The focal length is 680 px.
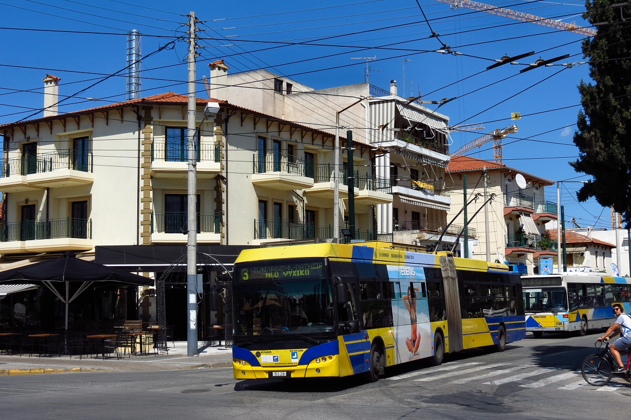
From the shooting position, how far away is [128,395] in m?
13.6

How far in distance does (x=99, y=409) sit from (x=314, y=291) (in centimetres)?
457

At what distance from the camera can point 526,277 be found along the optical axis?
29500 mm

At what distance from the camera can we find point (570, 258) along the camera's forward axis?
64.6 m

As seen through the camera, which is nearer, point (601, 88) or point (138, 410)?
point (138, 410)

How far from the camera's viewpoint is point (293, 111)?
44.3 metres

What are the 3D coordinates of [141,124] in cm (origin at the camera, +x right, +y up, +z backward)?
(-799, 394, -3133)

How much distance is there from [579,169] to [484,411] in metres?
7.65

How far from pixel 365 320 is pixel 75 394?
20.4 feet

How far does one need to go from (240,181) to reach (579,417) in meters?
24.2

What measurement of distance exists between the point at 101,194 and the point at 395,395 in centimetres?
2261

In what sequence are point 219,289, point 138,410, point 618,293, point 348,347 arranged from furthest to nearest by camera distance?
point 618,293
point 219,289
point 348,347
point 138,410

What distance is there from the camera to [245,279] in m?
14.3

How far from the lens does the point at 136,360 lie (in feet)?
73.1

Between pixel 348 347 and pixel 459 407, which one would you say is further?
pixel 348 347

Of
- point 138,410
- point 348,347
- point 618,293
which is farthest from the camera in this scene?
point 618,293

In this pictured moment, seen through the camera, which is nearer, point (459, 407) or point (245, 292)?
point (459, 407)

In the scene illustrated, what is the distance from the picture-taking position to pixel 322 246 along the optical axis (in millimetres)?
14016

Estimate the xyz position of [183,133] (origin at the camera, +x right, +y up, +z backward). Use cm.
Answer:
(-614, 355, -3177)

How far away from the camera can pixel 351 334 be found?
14.0m

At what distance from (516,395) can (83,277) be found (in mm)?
15091

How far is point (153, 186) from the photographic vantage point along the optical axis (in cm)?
3134

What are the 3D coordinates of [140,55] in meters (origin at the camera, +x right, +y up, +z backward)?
(-17.45, 15.38, -68.06)
